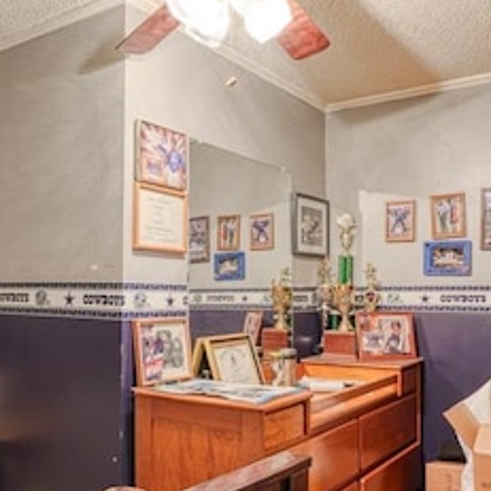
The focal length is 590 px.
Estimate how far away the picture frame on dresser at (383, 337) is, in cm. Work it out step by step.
Endpoints: (356, 334), (415, 334)
Real size ≈ 32.2 cm
Size in pixels = 415 - 356 = 59 px
Depth = focal length * real size / size in pixels = 590 * 32.2 / 59 = 322.0 cm
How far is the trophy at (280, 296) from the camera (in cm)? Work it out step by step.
Endpoints: (282, 269), (282, 330)
Real size ≈ 31.4 cm
Size in pixels = 330 - 269 = 61 px
Depth = focal length * real size / size in pixels = 590 * 31.4 / 61 = 303.7 cm
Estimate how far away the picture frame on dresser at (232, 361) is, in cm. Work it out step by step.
Endpoints: (194, 365), (260, 365)
Real size ≈ 27.7 cm
Size in pixels = 260 - 194 = 66 px
Depth = focal length * real size / size in pixels = 590 * 27.7 / 66 = 247.6 cm
